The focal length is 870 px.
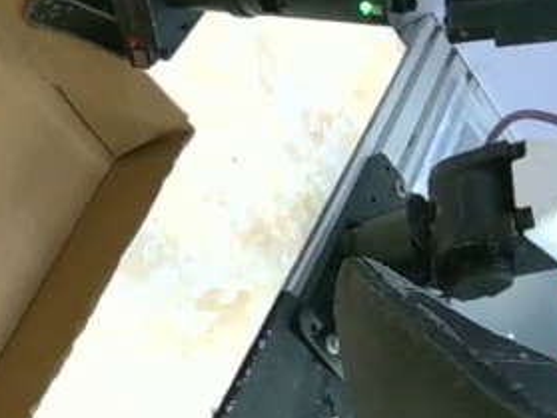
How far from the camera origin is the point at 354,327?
0.145 metres

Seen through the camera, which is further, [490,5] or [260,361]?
[260,361]

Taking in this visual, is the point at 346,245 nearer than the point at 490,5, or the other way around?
the point at 490,5

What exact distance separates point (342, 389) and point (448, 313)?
51.1 cm

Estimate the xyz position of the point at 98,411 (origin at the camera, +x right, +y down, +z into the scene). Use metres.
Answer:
(-0.099, 0.111, 0.468)

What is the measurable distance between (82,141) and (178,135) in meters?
0.061

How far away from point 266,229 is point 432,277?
11.5 centimetres

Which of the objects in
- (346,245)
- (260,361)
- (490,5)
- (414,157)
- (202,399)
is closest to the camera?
(490,5)

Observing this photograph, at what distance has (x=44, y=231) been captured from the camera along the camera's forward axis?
0.469 m

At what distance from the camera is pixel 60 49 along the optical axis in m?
0.474

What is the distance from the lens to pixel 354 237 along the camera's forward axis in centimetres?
66.1

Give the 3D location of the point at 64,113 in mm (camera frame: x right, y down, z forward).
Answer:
(-127, -57, 500)

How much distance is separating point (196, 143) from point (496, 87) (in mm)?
442

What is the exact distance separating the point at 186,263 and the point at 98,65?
14.3 centimetres

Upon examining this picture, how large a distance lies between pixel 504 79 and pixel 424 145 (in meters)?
0.156

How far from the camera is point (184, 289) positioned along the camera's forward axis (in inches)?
21.32

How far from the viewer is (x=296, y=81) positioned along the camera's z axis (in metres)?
0.691

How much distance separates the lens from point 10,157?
0.463 meters

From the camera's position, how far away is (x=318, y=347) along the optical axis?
613 mm

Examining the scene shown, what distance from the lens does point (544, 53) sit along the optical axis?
88.0cm

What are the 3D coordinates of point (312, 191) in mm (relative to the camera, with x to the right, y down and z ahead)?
(22, -14, 670)

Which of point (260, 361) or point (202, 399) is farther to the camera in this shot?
point (260, 361)

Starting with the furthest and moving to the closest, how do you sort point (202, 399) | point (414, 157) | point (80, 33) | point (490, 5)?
point (414, 157) → point (202, 399) → point (80, 33) → point (490, 5)
